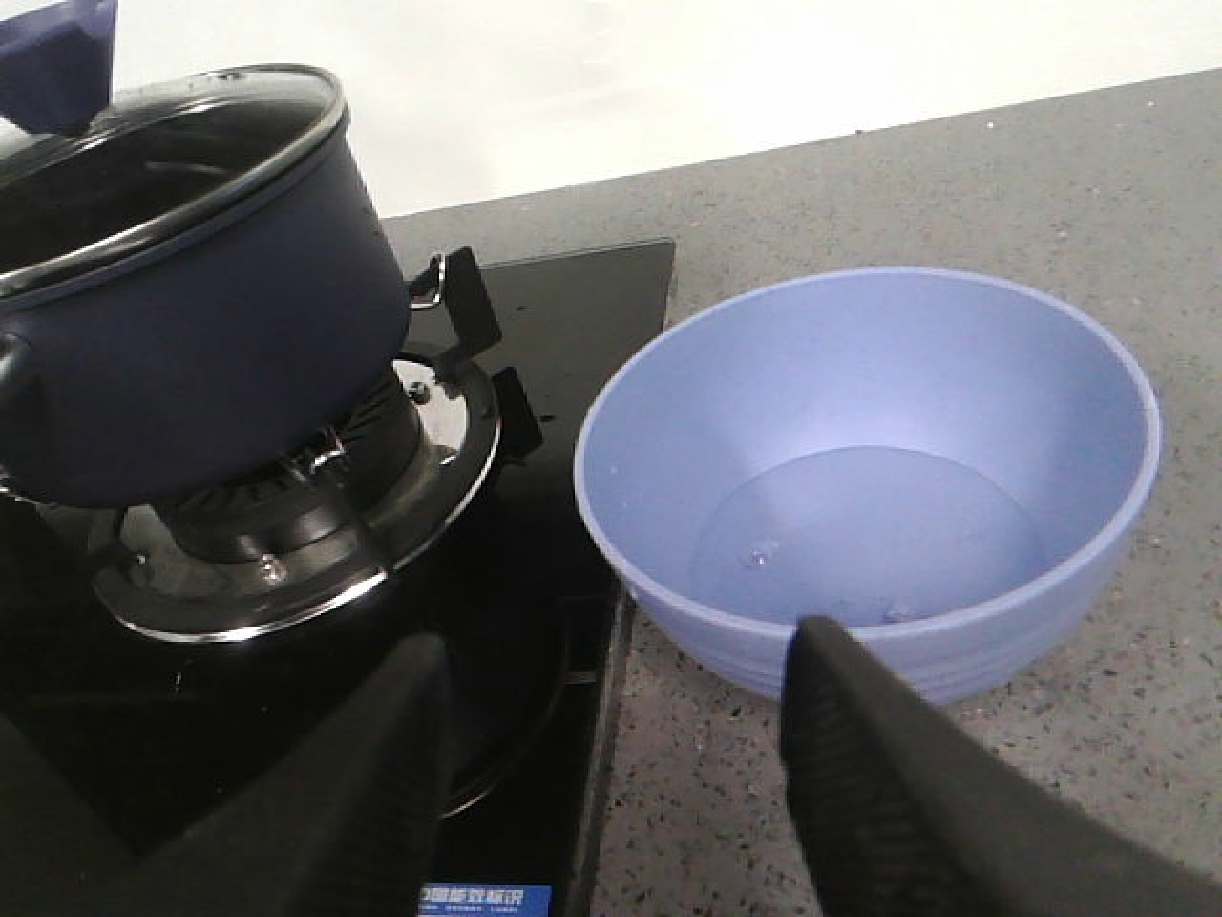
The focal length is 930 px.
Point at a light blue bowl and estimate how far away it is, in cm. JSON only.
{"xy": [909, 453], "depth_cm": 32.1}
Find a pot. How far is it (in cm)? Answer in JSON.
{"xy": [205, 295], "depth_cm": 26.6}
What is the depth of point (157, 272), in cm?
25.6
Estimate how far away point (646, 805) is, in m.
0.258
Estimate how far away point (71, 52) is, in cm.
30.1
